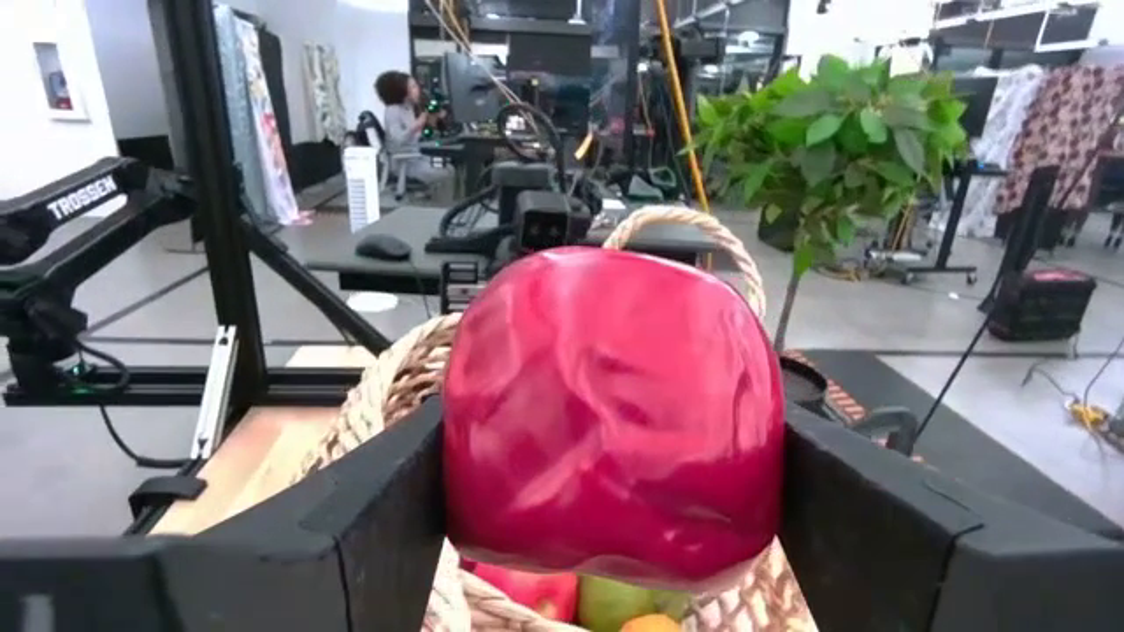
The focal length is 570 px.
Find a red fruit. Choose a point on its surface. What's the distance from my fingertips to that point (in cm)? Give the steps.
Where the fingertips would meet: at (615, 417), depth ≈ 10.9 cm
Red fruit: at (615, 397), depth ≈ 8.3 cm
Forward = object depth - fingertip depth = 8.3 - 10.9 = -2.6 cm
Right of the fingertips ≈ -0.3 cm
Down from the fingertips ≈ -0.7 cm
Total distance = √(forward² + right² + down²) = √((-2.6)² + (-0.3)² + (-0.7)²) = 2.7 cm
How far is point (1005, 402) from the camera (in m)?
2.63
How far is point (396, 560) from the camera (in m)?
0.07
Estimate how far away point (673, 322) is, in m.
0.09
